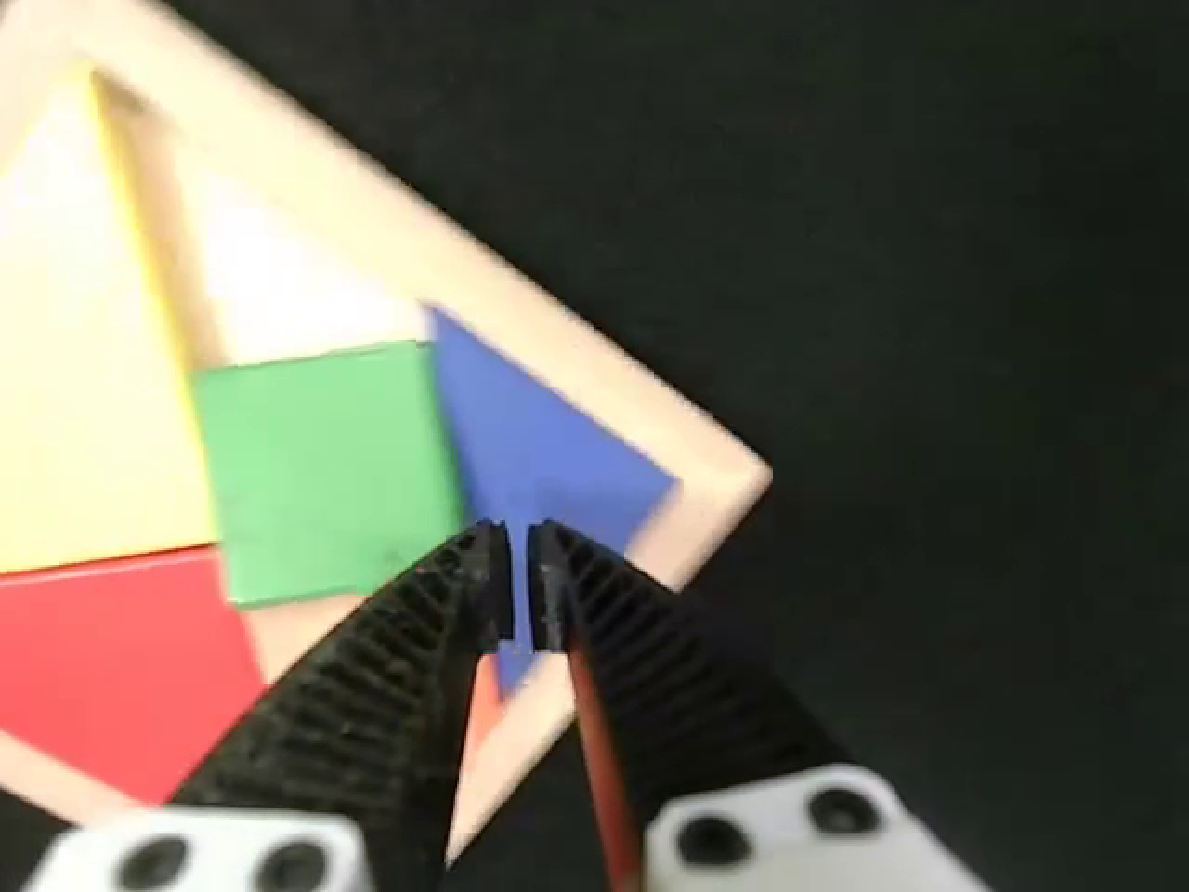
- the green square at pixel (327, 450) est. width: 3.7cm
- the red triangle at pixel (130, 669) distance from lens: 14.7cm
